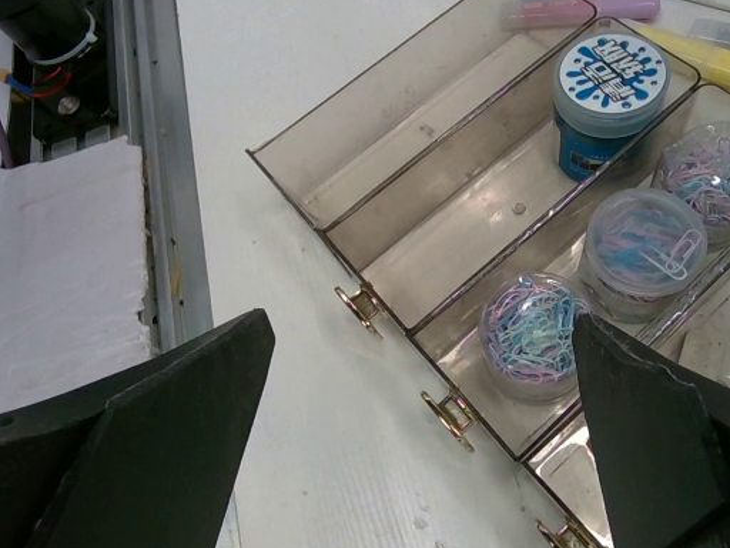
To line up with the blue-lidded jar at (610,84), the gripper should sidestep right.
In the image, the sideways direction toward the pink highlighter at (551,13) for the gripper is right.
